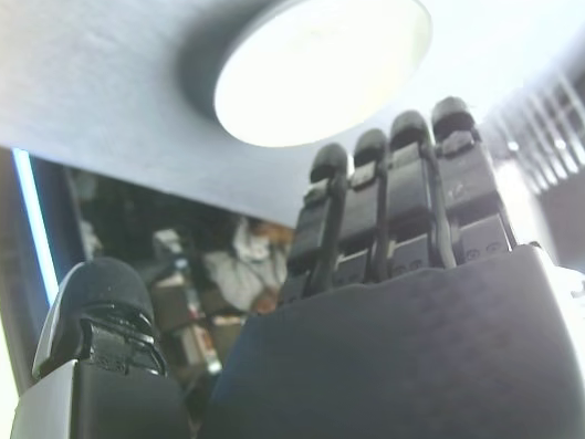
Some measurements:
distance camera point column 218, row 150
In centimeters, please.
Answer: 40.2
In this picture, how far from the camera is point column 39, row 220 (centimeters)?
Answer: 57.2
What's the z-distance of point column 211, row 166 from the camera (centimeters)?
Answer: 42.9
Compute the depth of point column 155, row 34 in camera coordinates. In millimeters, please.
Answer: 238
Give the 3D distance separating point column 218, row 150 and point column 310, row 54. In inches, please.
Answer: 5.8
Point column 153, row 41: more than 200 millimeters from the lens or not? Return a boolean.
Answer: true
